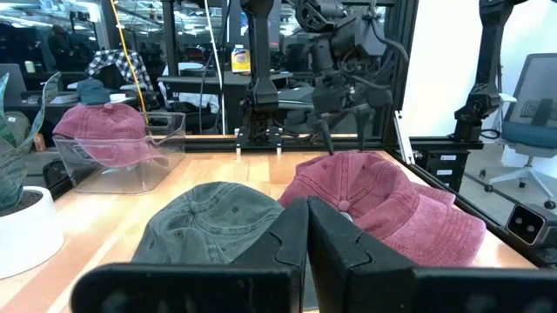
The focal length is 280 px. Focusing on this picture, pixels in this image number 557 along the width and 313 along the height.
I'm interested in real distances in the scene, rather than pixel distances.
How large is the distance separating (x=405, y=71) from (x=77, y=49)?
3.636m

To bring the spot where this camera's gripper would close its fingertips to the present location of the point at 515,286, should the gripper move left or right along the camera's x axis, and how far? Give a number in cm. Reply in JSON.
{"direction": "right", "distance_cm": 1.9}

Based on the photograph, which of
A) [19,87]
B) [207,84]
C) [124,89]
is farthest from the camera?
[124,89]

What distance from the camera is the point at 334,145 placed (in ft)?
2.535

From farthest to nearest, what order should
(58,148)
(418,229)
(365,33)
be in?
1. (58,148)
2. (365,33)
3. (418,229)

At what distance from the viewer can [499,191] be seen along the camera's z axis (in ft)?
6.617

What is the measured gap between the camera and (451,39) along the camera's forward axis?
0.728 metres

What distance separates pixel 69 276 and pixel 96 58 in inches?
127.51

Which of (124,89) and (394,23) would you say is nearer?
(394,23)

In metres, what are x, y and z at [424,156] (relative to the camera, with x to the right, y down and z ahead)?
(0.399, -0.011, 0.780)

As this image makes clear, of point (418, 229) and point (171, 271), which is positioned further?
point (418, 229)

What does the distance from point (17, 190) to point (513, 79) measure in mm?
3402

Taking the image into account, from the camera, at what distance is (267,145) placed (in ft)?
2.445

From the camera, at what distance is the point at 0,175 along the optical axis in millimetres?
308

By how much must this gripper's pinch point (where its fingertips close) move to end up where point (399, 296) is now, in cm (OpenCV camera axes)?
(0.6, 0.0, -7.1)

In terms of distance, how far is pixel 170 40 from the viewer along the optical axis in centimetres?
129.3

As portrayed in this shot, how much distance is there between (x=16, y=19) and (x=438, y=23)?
3.927m

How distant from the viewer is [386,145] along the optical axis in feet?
2.533

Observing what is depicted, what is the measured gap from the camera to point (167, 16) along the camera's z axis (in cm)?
126.0

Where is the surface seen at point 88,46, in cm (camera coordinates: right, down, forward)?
(-214.6, -126.4, 310.6)

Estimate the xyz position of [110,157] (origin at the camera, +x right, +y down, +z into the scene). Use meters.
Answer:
(-0.300, -0.004, 0.494)

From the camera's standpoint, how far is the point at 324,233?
0.075m

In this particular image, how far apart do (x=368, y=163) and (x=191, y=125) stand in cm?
107.5

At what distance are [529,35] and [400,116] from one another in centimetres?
269.2

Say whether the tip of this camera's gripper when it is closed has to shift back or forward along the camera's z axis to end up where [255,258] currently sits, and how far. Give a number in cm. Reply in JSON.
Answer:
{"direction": "back", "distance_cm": 4.9}

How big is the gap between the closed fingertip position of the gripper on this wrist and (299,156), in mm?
613
